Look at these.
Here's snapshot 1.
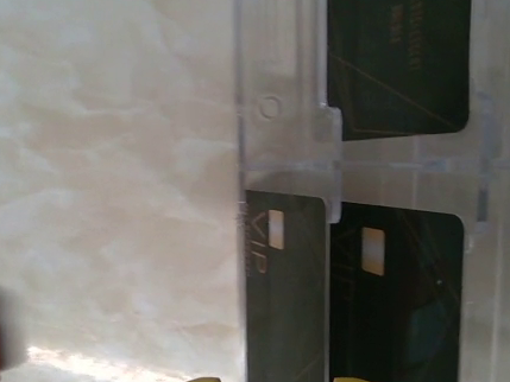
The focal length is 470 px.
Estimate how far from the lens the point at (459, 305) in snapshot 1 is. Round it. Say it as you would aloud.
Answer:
Nine centimetres.
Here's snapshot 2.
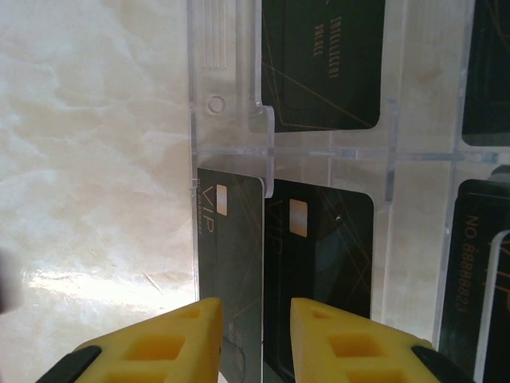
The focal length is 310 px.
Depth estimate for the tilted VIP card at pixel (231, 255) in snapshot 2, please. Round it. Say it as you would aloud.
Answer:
Eleven centimetres.
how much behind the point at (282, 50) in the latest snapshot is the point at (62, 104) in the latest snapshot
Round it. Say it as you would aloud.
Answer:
Four centimetres.
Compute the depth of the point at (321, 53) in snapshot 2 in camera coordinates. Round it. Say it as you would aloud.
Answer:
Eight centimetres.
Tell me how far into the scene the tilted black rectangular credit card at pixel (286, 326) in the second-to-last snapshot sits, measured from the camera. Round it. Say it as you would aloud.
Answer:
Thirteen centimetres.
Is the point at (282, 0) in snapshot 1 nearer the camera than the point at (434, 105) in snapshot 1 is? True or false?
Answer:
False.
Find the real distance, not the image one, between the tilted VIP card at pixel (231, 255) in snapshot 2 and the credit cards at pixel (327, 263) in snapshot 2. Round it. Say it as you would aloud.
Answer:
Four centimetres.
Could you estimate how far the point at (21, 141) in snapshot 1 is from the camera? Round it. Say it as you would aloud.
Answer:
Seventeen centimetres.
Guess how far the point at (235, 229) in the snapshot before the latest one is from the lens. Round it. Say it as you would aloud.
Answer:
Sixteen centimetres.
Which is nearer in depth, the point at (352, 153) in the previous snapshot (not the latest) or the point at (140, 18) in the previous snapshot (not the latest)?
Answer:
The point at (352, 153) in the previous snapshot (not the latest).
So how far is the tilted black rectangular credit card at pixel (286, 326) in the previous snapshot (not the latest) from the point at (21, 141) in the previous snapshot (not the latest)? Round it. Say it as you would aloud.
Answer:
Eleven centimetres.
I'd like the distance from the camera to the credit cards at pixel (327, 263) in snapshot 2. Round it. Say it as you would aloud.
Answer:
Nine centimetres.
